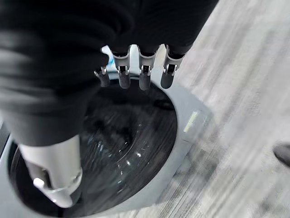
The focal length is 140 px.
Query: Where along the depth axis is the surface at (283,175), counting from the camera?
[1] 46 centimeters
[2] 22 centimeters
Result: 1
Query: Could you tell me how far apart the surface at (239,102) and the surface at (278,81) really are?
[1] 21 centimeters
[2] 14 centimeters
Result: 2
Query: what depth is the surface at (11,51) at
[1] 4 centimeters
[2] 2 centimeters
[3] 3 centimeters
[4] 7 centimeters
Result: 1
Query: Tell me the distance between the camera and the surface at (239,102).
[1] 126 centimeters
[2] 60 centimeters
[3] 87 centimeters
[4] 42 centimeters
Result: 2
Query: Of the surface at (200,42) and the surface at (260,150), which has the smaller depth?
[1] the surface at (200,42)
[2] the surface at (260,150)
Result: 2
Query: How much is the distance from the surface at (11,51) to the surface at (257,89)?
[1] 118 centimeters
[2] 75 centimeters
Result: 2
Query: What depth does the camera see the surface at (257,89) at?
[1] 37 centimeters
[2] 57 centimeters
[3] 88 centimeters
[4] 135 centimeters
Result: 2
